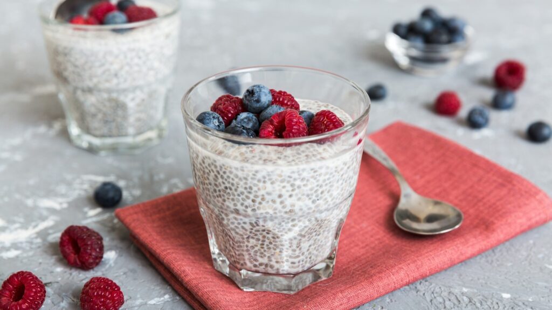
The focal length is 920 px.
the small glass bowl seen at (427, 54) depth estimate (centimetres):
65.0
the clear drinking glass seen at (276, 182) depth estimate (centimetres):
40.0
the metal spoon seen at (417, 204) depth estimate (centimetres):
47.7
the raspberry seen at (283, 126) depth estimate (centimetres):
40.9
